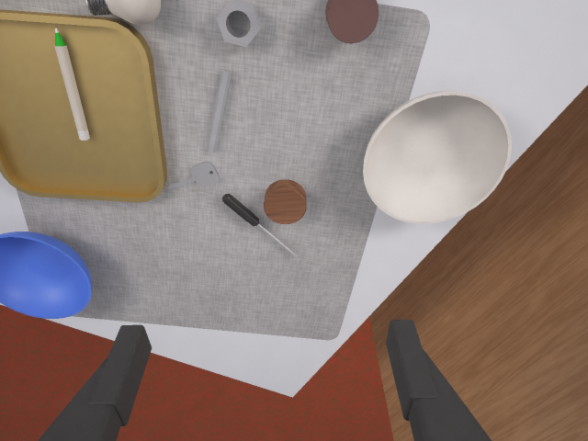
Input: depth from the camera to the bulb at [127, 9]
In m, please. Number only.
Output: 0.311
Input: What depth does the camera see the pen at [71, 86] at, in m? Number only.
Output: 0.367
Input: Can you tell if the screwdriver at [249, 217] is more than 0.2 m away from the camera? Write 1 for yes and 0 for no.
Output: 1
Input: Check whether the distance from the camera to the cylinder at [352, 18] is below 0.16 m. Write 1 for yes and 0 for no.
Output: 0
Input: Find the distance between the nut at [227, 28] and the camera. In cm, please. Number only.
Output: 33.5
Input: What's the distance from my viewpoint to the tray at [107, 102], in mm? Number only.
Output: 385
